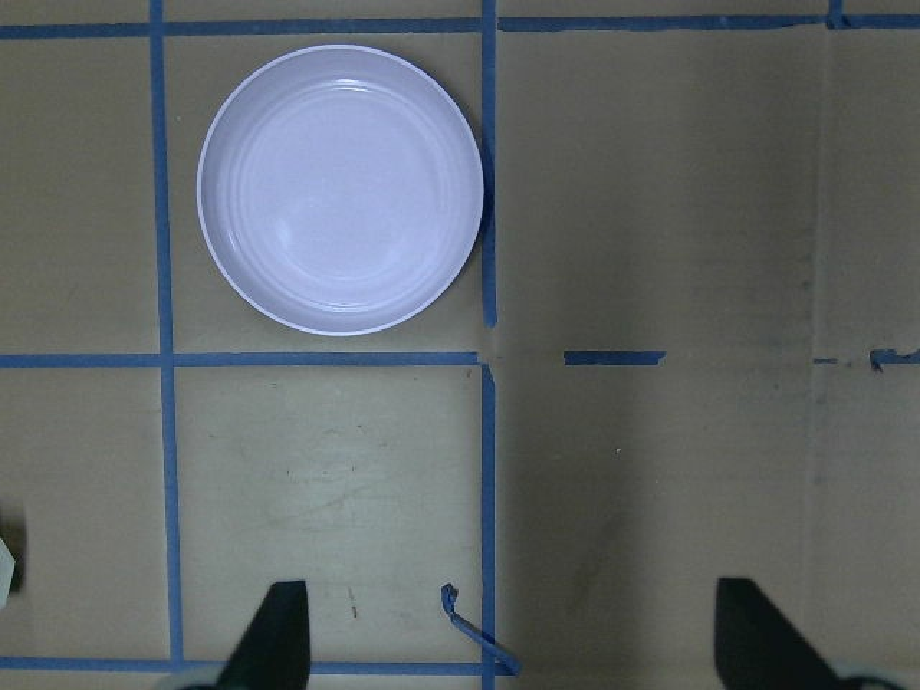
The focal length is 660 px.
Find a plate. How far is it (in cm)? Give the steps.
Position in the image: (339, 166)
Edges: (339, 45), (339, 334)
Apparent size = 334 - 45 = 289 px
Actual size ≈ 20.2 cm
Distance from the camera = focal length × actual size / apparent size = 660 × 20.2 / 289 = 46.1 cm
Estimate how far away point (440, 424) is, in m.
0.499
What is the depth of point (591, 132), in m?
0.481
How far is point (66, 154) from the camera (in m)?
0.490
